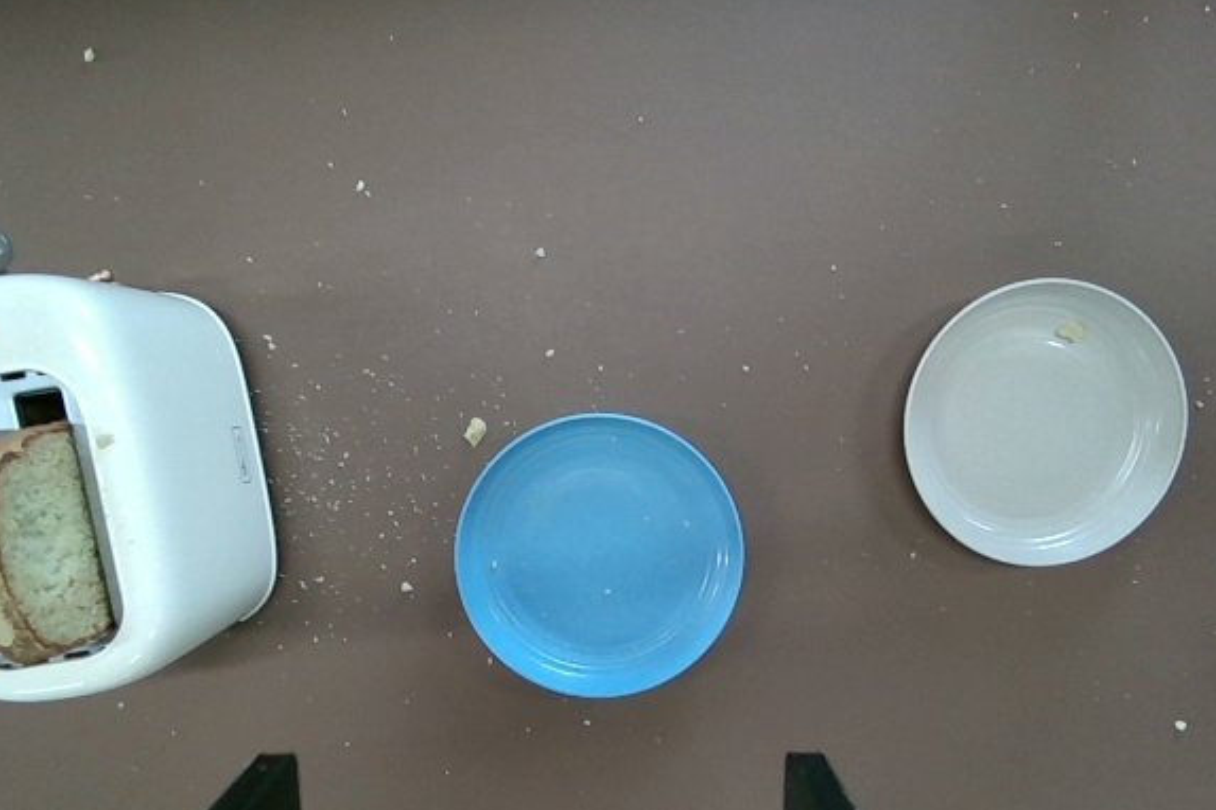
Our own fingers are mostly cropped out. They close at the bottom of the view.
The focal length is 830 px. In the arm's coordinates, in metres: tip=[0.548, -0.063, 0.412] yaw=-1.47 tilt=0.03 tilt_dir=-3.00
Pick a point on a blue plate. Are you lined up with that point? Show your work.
Blue plate: at (601, 548)
Spot straight below the gripper: (582, 481)
Offset right in the image ~ 0.012 m
Offset up in the image ~ -0.047 m
Image right, in the arm's axes = (cos(yaw), sin(yaw)) = (cos(-1.47), sin(-1.47)) = (0.101, -0.995)
Image up, in the arm's axes = (-sin(yaw), cos(yaw)) = (0.995, 0.101)
Move = offset right * image right + offset up * image up = 0.012 * (0.101, -0.995) + (-0.047) * (0.995, 0.101) = (-0.046, -0.017) m
New position = tip + move = (0.548, -0.063) + (-0.046, -0.017) = (0.502, -0.080) m
Length of the move = sqrt((-0.046)**2 + (-0.017)**2) = 0.049 m
Lined up (within 0.02 m)? 0.049 >= 0.02, so no
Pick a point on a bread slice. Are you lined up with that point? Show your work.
Bread slice: at (26, 556)
Spot straight below the gripper: (582, 481)
Offset right in the image ~ -0.257 m
Offset up in the image ~ -0.003 m
Image right, in the arm's axes = (cos(yaw), sin(yaw)) = (cos(-1.47), sin(-1.47)) = (0.101, -0.995)
Image up, in the arm's axes = (-sin(yaw), cos(yaw)) = (0.995, 0.101)
Move = offset right * image right + offset up * image up = -0.257 * (0.101, -0.995) + (-0.003) * (0.995, 0.101) = (-0.029, 0.255) m
New position = tip + move = (0.548, -0.063) + (-0.029, 0.255) = (0.519, 0.192) m
Length of the move = sqrt((-0.029)**2 + 0.255**2) = 0.257 m
Lined up (within 0.02 m)? 0.257 >= 0.02, so no
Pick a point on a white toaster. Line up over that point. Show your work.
White toaster: at (11, 350)
Spot straight below the gripper: (582, 481)
Offset right in the image ~ -0.283 m
Offset up in the image ~ 0.094 m
Image right, in the arm's axes = (cos(yaw), sin(yaw)) = (cos(-1.47), sin(-1.47)) = (0.101, -0.995)
Image up, in the arm's axes = (-sin(yaw), cos(yaw)) = (0.995, 0.101)
Move = offset right * image right + offset up * image up = -0.283 * (0.101, -0.995) + 0.094 * (0.995, 0.101) = (0.065, 0.291) m
New position = tip + move = (0.548, -0.063) + (0.065, 0.291) = (0.613, 0.228) m
Length of the move = sqrt(0.065**2 + 0.291**2) = 0.298 m
Lined up before moving (within 0.02 m)? 0.298 >= 0.02, so no
